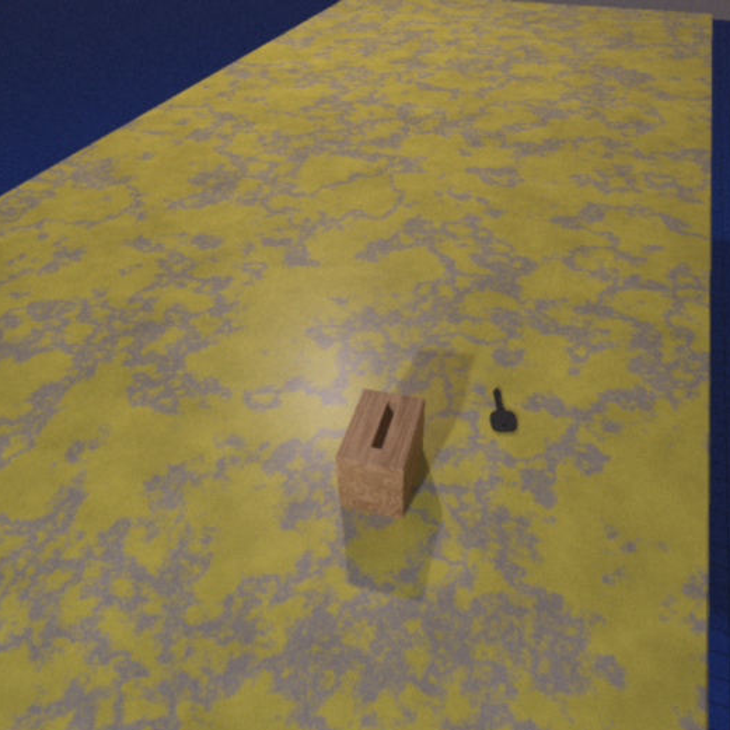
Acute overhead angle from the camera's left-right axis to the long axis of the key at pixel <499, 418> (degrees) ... 90°
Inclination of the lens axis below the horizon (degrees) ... 42°
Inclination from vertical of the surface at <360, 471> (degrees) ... 0°
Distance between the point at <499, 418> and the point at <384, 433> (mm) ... 112 millimetres
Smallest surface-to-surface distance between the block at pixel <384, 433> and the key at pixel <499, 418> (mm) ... 60 millimetres
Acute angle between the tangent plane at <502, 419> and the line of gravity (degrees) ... 89°
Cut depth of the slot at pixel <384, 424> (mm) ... 12 millimetres
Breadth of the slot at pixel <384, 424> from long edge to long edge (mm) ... 8 millimetres
